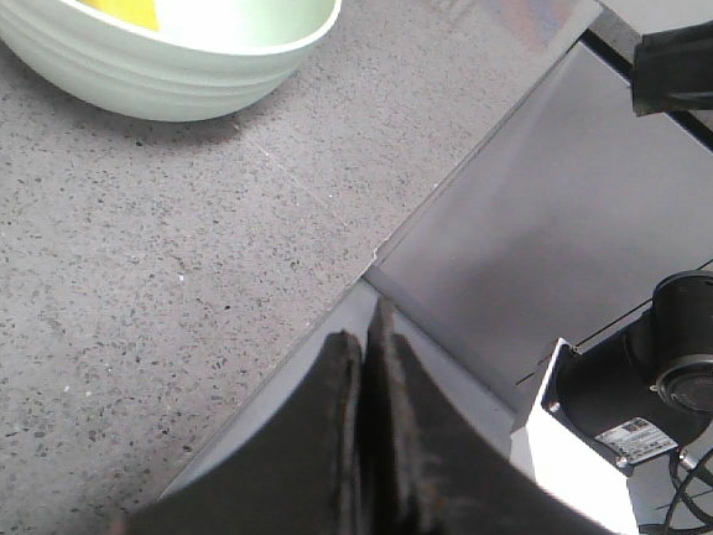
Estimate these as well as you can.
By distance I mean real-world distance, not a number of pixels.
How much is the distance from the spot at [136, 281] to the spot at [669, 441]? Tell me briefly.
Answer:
~40.9 cm
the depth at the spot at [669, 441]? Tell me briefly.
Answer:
Around 47.3 cm.
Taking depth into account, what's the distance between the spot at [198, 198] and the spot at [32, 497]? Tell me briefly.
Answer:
About 16.5 cm, straight-line.
